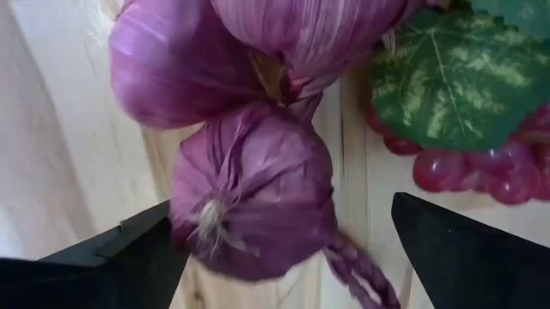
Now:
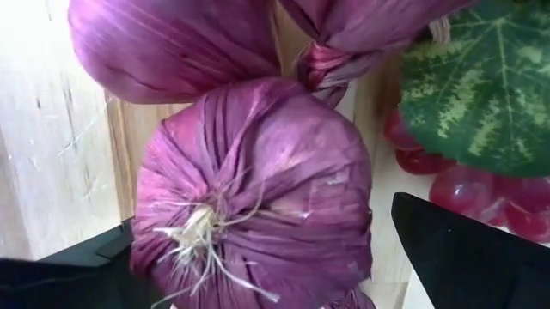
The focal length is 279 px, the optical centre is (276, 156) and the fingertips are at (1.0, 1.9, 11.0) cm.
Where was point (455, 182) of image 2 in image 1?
[432, 159]
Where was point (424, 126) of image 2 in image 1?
[393, 117]
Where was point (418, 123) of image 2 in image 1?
[388, 114]
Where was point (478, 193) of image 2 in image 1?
[450, 167]
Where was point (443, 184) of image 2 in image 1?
[422, 161]
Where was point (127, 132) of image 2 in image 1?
[159, 149]
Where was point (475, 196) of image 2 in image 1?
[449, 170]
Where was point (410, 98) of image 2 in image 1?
[378, 95]
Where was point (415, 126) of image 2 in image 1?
[386, 117]
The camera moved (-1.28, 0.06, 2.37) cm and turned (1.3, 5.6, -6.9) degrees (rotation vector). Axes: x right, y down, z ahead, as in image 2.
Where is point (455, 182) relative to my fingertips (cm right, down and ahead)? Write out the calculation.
Same point in image 1: (432, 159)
Lens distortion: small
Corrected for the turn = (432, 159) rotated by (-1.3, -5.6, 6.9) degrees = (396, 181)
Disparity in x = 396 − 455 = -59 px
Pixels from centre = 396 − 276 = 120 px
Depth = (focal length × move right − pixels from centre × move ahead) / disparity = (279 × (-1.28) − 120 × 2.37) / (-59) = (-357.12 − 284.4) / (-59) = -641.52 / (-59) = 10.9 cm
Right of the camera = (x − centre x) × depth / focal length = (455 − 276) × 10.9 / 279 = 7.0 cm
Down from the camera = (y − centre y) × depth / focal length = (182 − 156) × 10.9 / 279 = 1.0 cm
From the fingertips = (right, down, depth) − fingertips = (7.0, 1.0, 10.9) − (1.0, 1.9, 11.0) = (6.0, -0.9, -0.1) cm
If I closed now, would that point be between the fingertips? no
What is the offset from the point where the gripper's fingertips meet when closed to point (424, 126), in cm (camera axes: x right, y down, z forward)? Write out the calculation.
Same point in image 1: (393, 117)
Lens distortion: small
Corrected for the turn = (393, 117) rotated by (-1.3, -5.6, 6.9) degrees = (365, 137)
Disparity in x = 365 − 424 = -59 px
Pixels from centre = 365 − 276 = 89 px
Depth = (focal length × move right − pixels from centre × move ahead) / disparity = (279 × (-1.28) − 89 × 2.37) / (-59) = (-357.12 − 210.93) / (-59) = -568.05 / (-59) = 9.6 cm
Right of the camera = (x − centre x) × depth / focal length = (424 − 276) × 9.6 / 279 = 5.1 cm
Down from the camera = (y − centre y) × depth / focal length = (126 − 156) × 9.6 / 279 = -1.0 cm
From the fingertips = (right, down, depth) − fingertips = (5.1, -1.0, 9.6) − (1.0, 1.9, 11.0) = (4.1, -2.9, -1.4) cm
If I closed now, would that point be between the fingertips? no
